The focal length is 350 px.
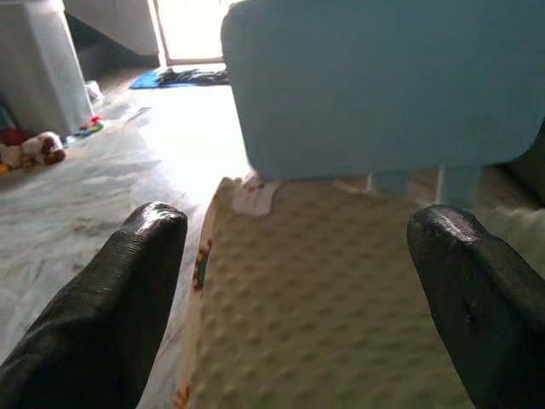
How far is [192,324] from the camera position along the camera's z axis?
32.2 cm

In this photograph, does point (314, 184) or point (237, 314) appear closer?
point (237, 314)

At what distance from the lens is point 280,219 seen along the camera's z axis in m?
0.37

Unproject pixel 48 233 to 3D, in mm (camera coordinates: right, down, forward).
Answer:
(-705, 84, 1061)

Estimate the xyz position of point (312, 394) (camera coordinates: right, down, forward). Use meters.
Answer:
(0.027, 0.142, 0.261)

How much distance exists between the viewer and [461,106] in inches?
15.15

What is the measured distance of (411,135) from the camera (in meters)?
0.39

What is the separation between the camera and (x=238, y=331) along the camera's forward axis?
29.5cm

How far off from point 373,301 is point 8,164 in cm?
159.1

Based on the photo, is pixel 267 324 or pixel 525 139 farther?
pixel 525 139

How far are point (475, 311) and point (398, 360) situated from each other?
9.35 inches

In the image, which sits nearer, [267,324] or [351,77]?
[267,324]

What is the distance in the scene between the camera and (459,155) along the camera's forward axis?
16.26 inches

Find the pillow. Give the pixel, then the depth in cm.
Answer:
(323, 299), 31.1 cm

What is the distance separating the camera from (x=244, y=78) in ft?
1.14

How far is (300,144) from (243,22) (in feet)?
0.44

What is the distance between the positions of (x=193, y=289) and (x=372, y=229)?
0.20 m

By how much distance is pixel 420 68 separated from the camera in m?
0.36
